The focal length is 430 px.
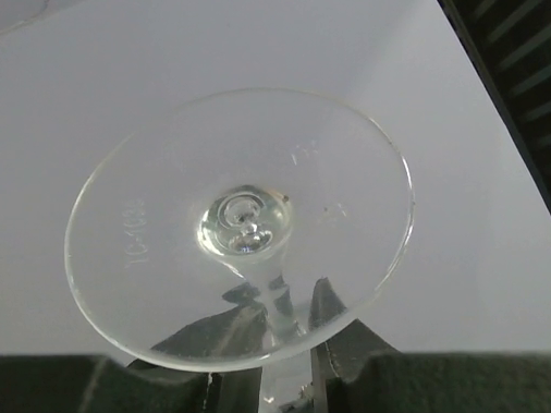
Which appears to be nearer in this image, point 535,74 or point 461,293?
point 461,293

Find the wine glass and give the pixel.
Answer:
[243, 226]

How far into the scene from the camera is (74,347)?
61.1cm

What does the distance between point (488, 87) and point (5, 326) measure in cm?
242.3

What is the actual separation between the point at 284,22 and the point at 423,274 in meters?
0.427

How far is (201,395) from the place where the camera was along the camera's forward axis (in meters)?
0.063

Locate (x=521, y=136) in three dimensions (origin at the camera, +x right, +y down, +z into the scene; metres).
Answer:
(1.357, -0.387, 2.271)

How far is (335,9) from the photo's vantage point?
65.1 centimetres

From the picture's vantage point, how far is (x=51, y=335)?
61.3 cm

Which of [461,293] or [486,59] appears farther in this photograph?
[486,59]

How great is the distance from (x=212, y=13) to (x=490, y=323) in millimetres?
616

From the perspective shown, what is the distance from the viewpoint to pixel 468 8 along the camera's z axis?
2.236 metres

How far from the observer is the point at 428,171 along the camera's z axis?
61.9 centimetres

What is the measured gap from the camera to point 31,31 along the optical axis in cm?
66.3

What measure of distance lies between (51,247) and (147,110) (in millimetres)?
240

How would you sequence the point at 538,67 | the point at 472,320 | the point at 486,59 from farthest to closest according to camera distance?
the point at 486,59 → the point at 538,67 → the point at 472,320

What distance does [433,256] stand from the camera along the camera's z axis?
0.605m

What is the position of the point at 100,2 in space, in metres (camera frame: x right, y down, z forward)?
(-0.259, -0.303, 0.664)
